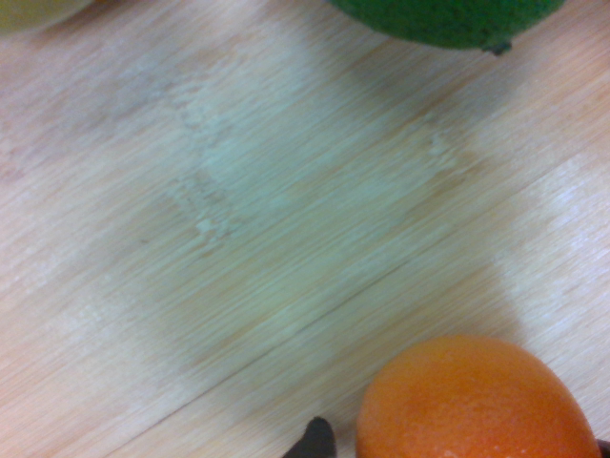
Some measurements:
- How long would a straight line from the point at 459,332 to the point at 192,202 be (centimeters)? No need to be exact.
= 8
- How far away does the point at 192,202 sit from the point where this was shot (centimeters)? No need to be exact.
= 14
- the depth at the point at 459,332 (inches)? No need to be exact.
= 6
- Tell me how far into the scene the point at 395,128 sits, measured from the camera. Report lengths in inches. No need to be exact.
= 6
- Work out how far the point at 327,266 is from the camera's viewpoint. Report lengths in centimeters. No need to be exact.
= 14
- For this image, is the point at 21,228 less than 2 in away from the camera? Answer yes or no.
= No
